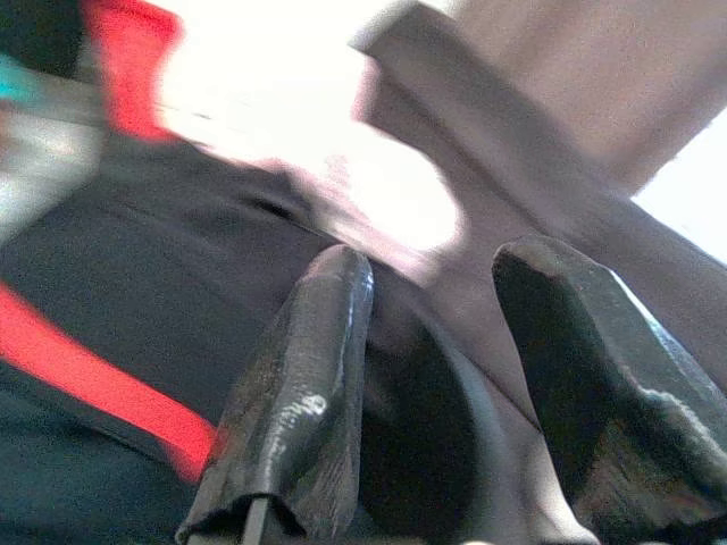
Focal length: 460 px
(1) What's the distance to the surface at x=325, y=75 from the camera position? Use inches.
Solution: 37 in
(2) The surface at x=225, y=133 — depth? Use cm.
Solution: 82 cm
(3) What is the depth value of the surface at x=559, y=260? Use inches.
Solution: 3 in
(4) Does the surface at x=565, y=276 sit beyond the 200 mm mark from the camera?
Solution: no
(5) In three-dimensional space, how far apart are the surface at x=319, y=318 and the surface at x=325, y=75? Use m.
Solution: 0.97 m
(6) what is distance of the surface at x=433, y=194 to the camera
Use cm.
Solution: 94 cm
